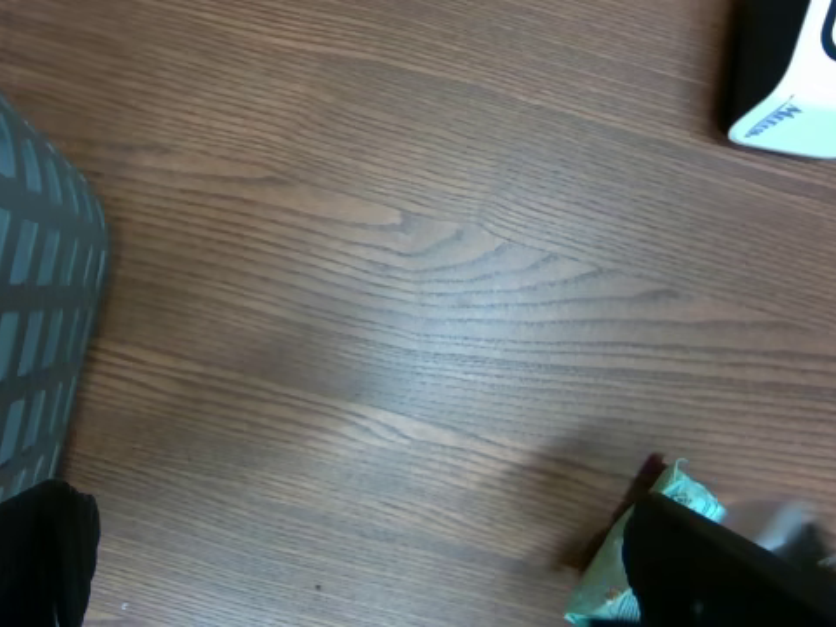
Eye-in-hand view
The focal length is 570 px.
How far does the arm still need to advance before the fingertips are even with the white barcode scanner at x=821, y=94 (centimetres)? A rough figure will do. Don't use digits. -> Twenty-six centimetres.
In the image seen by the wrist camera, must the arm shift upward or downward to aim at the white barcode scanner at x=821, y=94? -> Up.
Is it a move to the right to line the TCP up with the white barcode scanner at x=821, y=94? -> Yes.
